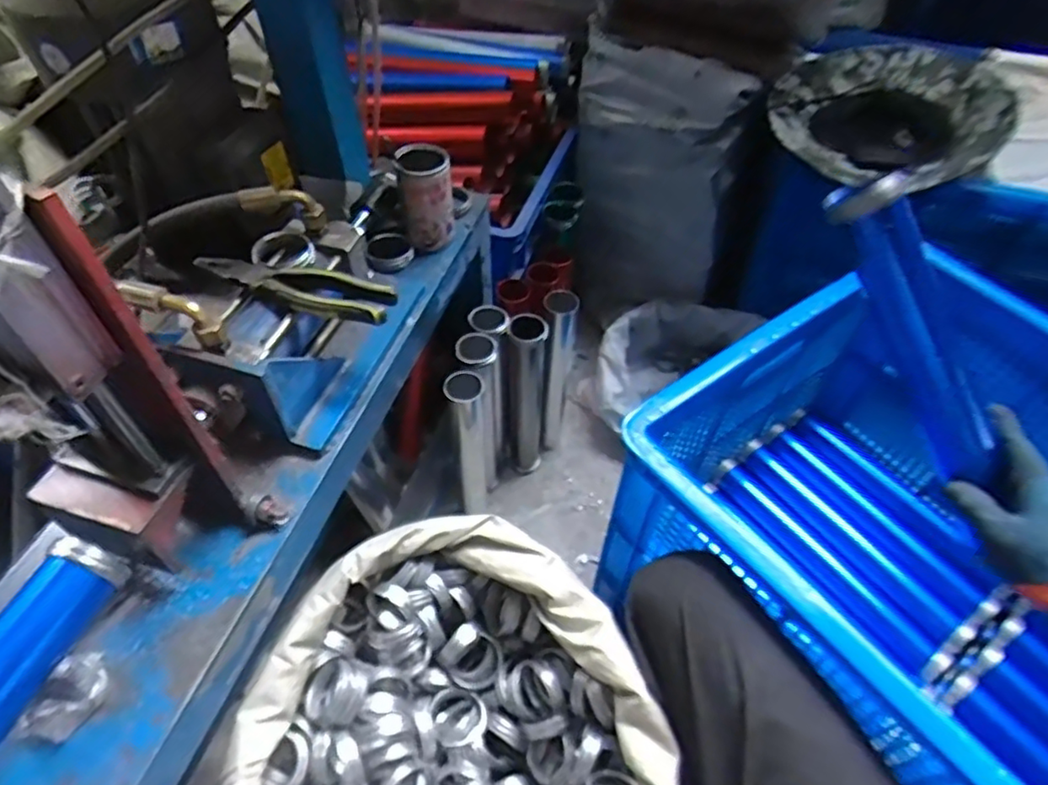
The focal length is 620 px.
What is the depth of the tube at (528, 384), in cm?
104.1
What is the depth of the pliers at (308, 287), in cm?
59.6
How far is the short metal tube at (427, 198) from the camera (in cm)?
76.3
